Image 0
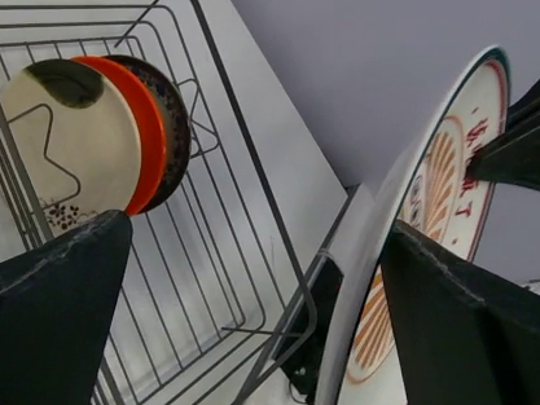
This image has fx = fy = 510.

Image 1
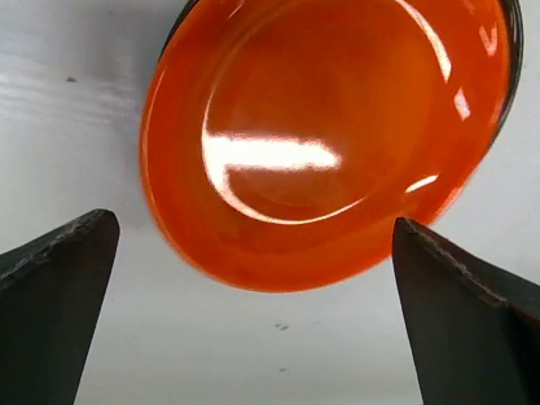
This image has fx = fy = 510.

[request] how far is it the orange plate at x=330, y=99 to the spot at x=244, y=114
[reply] approx. 3.5 cm
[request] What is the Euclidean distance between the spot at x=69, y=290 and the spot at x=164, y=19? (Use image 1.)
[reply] approx. 9.6 cm
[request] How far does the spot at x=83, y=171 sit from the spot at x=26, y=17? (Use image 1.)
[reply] approx. 6.0 cm
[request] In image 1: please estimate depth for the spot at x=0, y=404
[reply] approx. 9.3 cm
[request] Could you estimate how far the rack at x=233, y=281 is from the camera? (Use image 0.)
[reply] approx. 63.4 cm
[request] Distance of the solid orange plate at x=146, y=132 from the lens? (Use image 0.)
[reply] approx. 41.0 cm
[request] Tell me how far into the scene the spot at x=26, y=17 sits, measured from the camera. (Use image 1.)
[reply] approx. 15.6 cm
